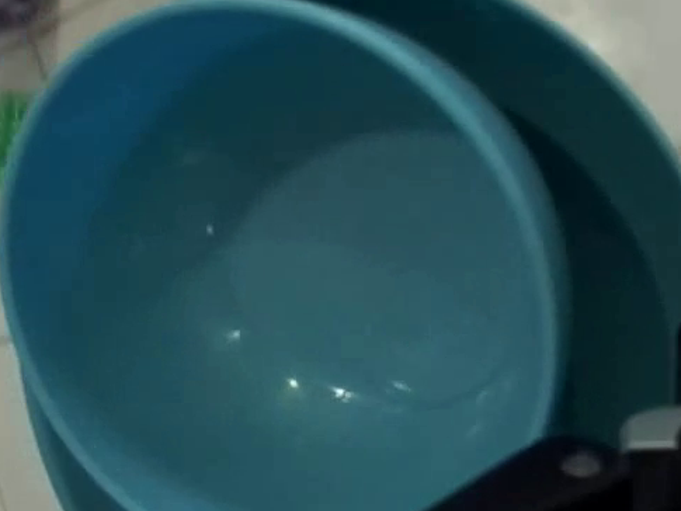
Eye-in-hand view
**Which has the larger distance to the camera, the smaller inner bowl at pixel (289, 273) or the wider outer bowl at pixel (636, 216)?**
smaller inner bowl

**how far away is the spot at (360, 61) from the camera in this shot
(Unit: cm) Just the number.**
17.4

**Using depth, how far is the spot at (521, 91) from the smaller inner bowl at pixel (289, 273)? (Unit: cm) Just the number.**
5.6

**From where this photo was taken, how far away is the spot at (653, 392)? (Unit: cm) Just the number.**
17.2

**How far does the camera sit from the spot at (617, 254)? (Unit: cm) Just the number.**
17.2

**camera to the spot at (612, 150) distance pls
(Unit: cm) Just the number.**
16.6

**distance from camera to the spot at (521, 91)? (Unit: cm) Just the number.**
17.2

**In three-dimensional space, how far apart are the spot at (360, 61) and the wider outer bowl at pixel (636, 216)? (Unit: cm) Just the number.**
5.3

